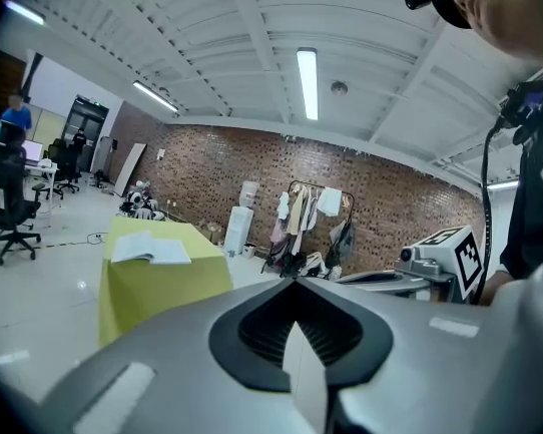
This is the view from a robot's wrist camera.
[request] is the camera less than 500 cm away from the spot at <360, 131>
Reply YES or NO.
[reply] YES.
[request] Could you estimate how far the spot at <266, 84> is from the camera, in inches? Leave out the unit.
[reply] 78.4
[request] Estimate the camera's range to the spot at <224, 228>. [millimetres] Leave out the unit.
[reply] 3100
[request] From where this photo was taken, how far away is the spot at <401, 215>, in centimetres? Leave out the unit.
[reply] 218.9
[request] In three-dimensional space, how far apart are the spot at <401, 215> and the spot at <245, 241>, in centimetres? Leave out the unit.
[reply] 299.0
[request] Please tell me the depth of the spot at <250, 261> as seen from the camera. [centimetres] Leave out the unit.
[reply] 268.0
